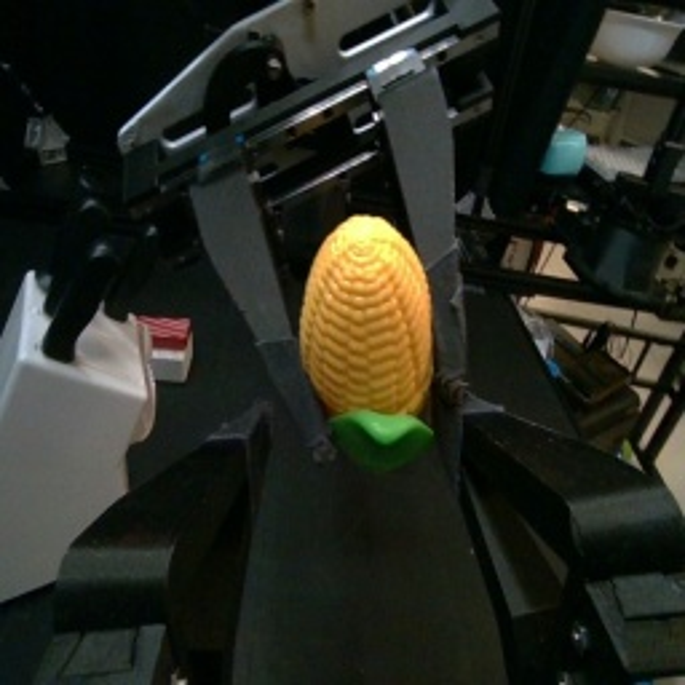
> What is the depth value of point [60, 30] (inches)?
23.8 in
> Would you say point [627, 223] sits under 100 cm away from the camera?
yes
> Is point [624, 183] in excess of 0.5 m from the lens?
yes
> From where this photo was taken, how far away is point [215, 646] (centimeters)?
9.9 cm
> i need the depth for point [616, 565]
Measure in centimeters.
7.2 cm
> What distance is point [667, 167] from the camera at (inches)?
22.5 in
